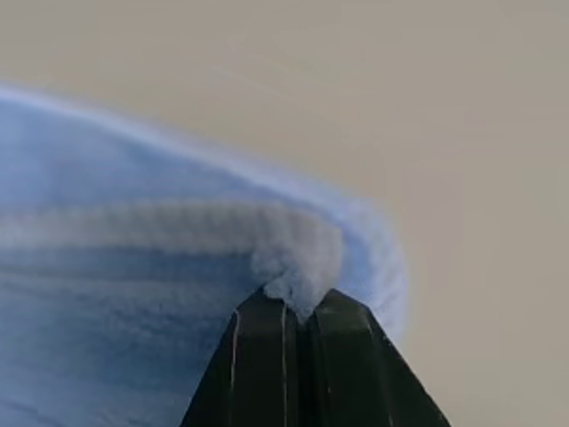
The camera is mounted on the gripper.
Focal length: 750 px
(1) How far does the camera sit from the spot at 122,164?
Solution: About 18.6 cm
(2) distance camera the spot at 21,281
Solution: About 16.9 cm
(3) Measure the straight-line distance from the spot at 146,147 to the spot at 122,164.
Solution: About 0.8 cm
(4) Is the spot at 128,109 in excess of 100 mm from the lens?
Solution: Yes
